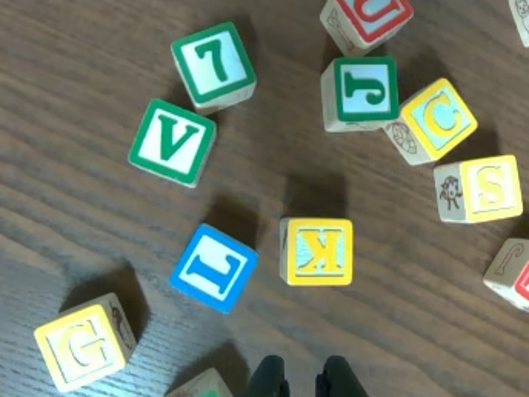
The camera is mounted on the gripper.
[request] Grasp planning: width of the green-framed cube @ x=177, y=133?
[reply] About 3.1 cm across.
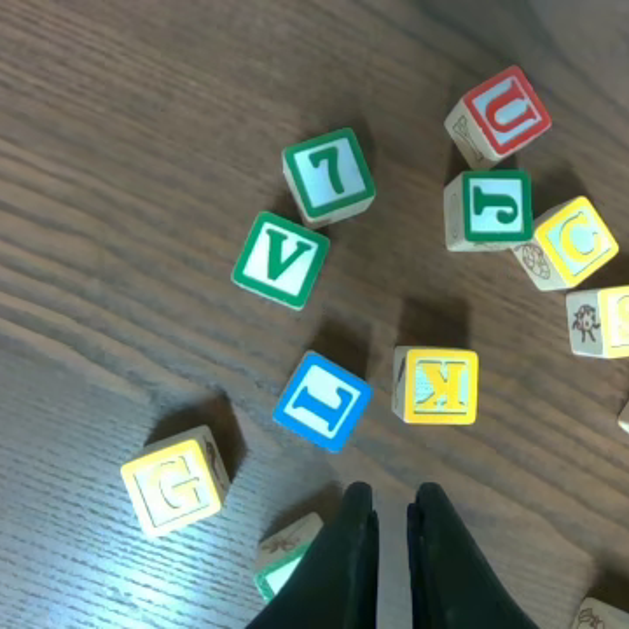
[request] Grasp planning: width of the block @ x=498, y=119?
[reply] About 3.9 cm across.
